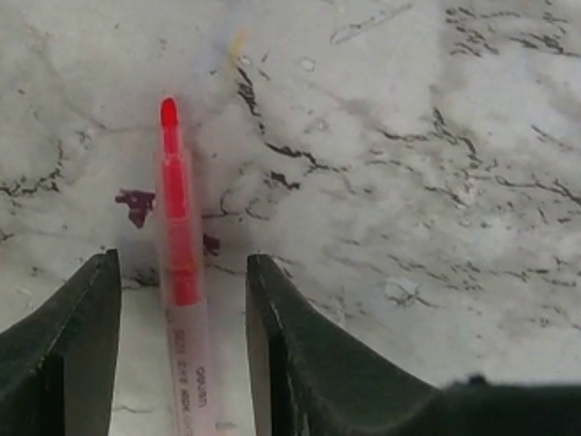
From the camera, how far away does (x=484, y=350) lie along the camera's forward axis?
0.171 meters

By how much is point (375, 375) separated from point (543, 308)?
9.5cm

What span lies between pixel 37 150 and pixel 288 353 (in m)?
0.079

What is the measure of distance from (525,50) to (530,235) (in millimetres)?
42

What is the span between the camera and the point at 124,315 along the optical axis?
0.162m

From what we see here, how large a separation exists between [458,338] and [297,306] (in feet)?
0.238

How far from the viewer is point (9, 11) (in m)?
0.126

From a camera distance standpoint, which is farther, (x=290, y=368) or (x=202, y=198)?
(x=202, y=198)

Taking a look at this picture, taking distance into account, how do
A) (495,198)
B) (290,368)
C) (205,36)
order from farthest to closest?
(495,198)
(205,36)
(290,368)

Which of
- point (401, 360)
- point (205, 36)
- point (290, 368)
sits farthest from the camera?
point (401, 360)

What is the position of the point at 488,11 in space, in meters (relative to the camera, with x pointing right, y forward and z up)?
(0.037, 0.132, 0.039)

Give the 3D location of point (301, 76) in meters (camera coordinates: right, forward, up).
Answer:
(0.002, 0.136, 0.028)

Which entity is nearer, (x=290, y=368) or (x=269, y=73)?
(x=290, y=368)

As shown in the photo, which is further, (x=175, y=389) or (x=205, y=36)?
(x=175, y=389)

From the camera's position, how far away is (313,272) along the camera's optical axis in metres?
0.158

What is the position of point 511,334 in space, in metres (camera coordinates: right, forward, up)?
(0.051, 0.170, -0.027)

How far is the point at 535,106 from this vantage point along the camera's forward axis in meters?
0.142

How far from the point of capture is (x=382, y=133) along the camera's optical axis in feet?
0.468

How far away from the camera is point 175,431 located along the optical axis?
18.1 centimetres

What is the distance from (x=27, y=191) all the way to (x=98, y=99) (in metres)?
0.027

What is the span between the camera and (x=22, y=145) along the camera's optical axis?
13.9 cm

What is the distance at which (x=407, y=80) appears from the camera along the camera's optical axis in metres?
0.137

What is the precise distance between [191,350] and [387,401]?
93 millimetres
